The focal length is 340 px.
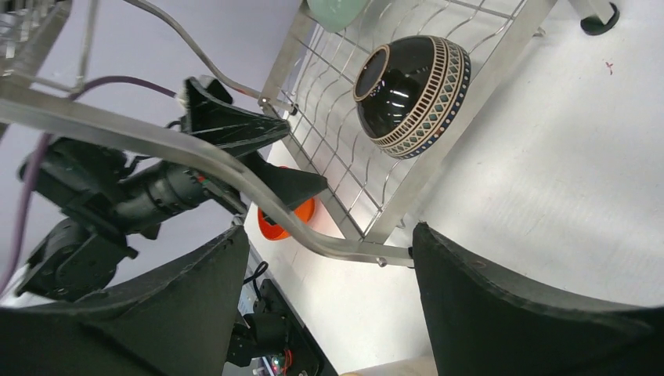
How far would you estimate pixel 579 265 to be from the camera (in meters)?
0.254

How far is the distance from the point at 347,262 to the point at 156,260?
1.528ft

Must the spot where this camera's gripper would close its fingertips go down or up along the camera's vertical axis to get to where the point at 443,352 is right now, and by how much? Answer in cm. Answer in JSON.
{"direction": "down", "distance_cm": 3.5}

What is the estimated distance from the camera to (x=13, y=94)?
0.450 ft

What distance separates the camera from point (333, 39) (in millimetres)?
521

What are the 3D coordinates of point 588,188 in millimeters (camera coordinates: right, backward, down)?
(197, -259, -2)

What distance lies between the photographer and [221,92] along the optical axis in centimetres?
37.8

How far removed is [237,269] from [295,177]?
9.32 inches

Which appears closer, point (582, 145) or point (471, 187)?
point (582, 145)

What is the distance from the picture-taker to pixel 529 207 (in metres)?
0.289

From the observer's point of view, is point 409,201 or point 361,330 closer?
point 409,201

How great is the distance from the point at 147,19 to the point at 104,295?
601mm

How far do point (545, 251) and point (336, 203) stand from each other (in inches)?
8.40

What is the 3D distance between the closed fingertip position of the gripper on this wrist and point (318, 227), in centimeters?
36.5

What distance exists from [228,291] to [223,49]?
23.46 inches

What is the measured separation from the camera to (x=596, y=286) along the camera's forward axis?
9.61 inches

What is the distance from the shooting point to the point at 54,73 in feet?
1.651

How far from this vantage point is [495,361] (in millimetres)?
75

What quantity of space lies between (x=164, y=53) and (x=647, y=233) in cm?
65.8

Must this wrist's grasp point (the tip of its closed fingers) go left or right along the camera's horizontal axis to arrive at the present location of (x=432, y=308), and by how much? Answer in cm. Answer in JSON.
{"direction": "right", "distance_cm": 3.7}

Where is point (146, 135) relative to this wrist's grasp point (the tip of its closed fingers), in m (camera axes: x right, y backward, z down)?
(-0.091, -0.017, -0.045)

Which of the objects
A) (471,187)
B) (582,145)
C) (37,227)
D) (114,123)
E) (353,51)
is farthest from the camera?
(37,227)

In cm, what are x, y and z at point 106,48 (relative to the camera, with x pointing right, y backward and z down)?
(-35.5, -52.3, -22.3)

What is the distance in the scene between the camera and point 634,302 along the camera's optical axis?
22.7 centimetres

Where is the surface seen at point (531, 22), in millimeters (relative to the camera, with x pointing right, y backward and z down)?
(152, -256, -129)

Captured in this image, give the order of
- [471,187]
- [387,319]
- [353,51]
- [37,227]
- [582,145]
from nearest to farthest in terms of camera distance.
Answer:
[582,145], [471,187], [387,319], [353,51], [37,227]
